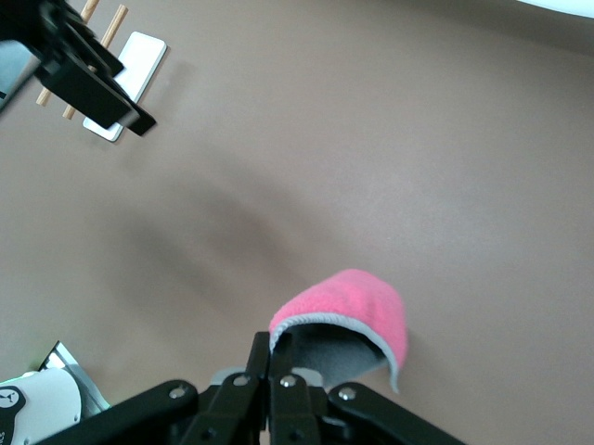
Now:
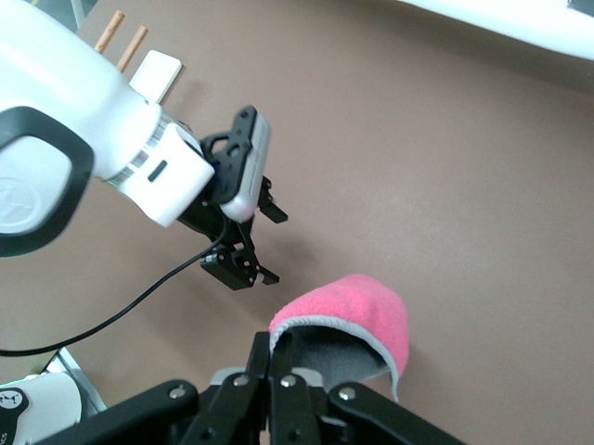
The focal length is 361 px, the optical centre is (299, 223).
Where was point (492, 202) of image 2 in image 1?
[496, 176]
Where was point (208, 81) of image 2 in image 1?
[194, 61]
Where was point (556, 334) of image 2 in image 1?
[566, 311]
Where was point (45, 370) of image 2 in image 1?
[44, 366]
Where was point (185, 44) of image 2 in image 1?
[168, 23]
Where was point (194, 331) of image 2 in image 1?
[191, 322]
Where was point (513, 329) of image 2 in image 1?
[521, 308]
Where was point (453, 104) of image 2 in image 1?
[452, 74]
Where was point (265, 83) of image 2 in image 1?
[254, 61]
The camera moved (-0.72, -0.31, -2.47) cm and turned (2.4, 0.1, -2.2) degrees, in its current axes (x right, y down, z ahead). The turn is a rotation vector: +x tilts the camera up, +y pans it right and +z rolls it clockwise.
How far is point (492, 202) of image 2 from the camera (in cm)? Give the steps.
Match in image 1: (496, 176)
Lens distortion: small
With the camera's turn undone = (496, 176) rotated by (-2.4, -0.1, 2.2) degrees = (496, 199)
Shift in x = 496 - 492 = 4 px, too small to triangulate
Depth by eye ≈ 53.1 cm
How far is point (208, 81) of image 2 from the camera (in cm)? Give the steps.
Match in image 1: (194, 61)
Lens distortion: small
With the camera's turn undone = (194, 61) rotated by (-2.4, -0.1, 2.2) degrees = (201, 75)
Shift in x = 201 - 208 = -7 px, too small to triangulate
Depth by eye ≈ 77.2 cm
